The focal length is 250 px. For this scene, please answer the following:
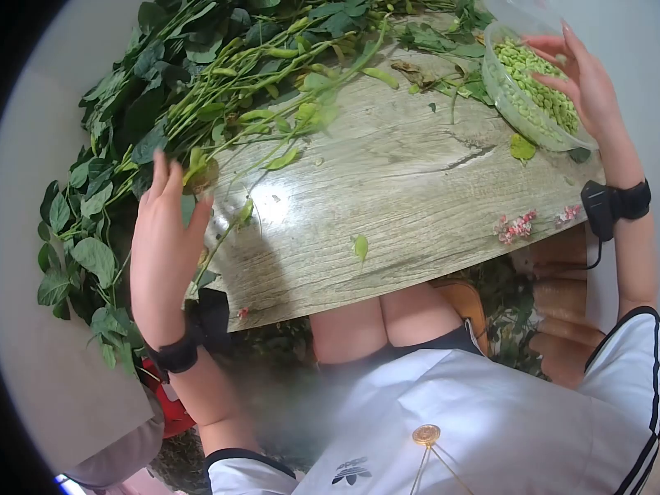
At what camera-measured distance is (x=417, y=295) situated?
0.45 meters

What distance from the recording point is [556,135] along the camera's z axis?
8.92 inches

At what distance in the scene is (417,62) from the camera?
0.929 feet

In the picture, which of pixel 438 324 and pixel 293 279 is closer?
pixel 293 279

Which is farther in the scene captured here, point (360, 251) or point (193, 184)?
point (193, 184)

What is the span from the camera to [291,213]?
294 millimetres

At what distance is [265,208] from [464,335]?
1.388 ft

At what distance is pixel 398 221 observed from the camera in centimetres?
27.3

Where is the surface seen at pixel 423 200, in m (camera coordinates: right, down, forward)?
(0.105, -0.054, 0.270)

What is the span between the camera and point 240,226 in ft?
0.99

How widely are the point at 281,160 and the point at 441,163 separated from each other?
193 mm

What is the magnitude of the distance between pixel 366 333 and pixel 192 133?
429 millimetres

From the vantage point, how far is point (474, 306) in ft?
1.77

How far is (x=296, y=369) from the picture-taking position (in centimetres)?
90.6

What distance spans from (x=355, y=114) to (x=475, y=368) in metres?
0.37

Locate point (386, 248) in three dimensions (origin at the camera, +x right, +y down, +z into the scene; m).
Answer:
(0.062, 0.001, 0.274)

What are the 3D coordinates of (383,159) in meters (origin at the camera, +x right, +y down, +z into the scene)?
(0.061, -0.104, 0.281)

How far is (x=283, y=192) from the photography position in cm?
29.7

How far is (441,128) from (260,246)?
0.878 ft

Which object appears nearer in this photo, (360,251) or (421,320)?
(360,251)

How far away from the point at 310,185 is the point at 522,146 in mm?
290
